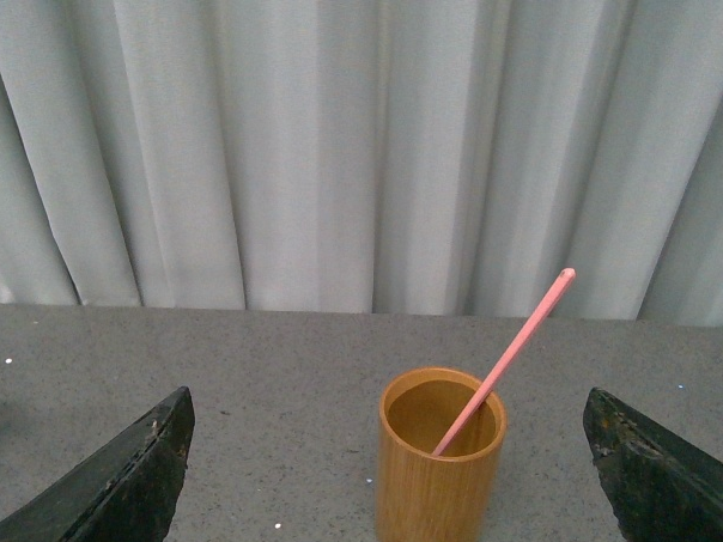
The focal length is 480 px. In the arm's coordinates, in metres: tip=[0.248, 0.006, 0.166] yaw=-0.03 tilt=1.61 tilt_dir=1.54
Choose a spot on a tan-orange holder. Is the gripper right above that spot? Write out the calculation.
Tan-orange holder: pixel (441, 468)
Where the gripper would land: below the image
Gap right in the image ≈ 0.047 m
Gap up in the image ≈ 0.122 m
Image right, in the arm's axes = (cos(yaw), sin(yaw)) = (cos(-0.03), sin(-0.03)) = (1.000, -0.030)
Image up, in the arm's axes = (-sin(yaw), cos(yaw)) = (0.030, 1.000)
Move = gap right × image right + gap up × image up = 0.047 × (1.000, -0.030) + 0.122 × (0.030, 1.000) = (0.051, 0.121) m
Goal = tip + move = (0.248, 0.006) + (0.051, 0.121) = (0.299, 0.127) m
Distance to move = √(0.051² + 0.121²) = 0.131 m
Lined up (within 0.02 m)? 0.131 ≥ 0.02, so no
